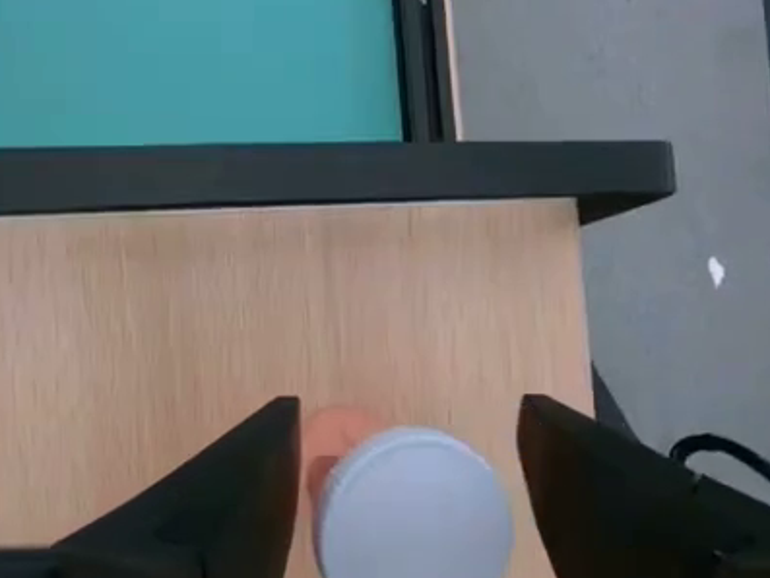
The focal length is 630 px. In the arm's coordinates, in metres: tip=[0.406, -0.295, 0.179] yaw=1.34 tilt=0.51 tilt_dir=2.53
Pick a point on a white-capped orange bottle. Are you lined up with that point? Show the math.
White-capped orange bottle: pixel (416, 530)
Going straight down, the gripper lands at: (408, 417)
Gap right in the picture ≈ -0.006 m
Gap up in the picture ≈ -0.013 m
Picture right, in the arm's axes = (cos(yaw), sin(yaw)) = (cos(1.34), sin(1.34)) = (0.229, 0.973)
Picture up, in the arm's axes = (-sin(yaw), cos(yaw)) = (-0.973, 0.229)
Move = gap right · picture right + gap up · picture up = -0.006 · (0.229, 0.973) + (-0.013) · (-0.973, 0.229) = (0.011, -0.009) m
Target = tip + move = (0.406, -0.295) + (0.011, -0.009) = (0.417, -0.304) m
Length of the move = √(0.011² + (-0.009)²) = 0.014 m
Lined up (within 0.02 m)? 0.014 < 0.02, so yes
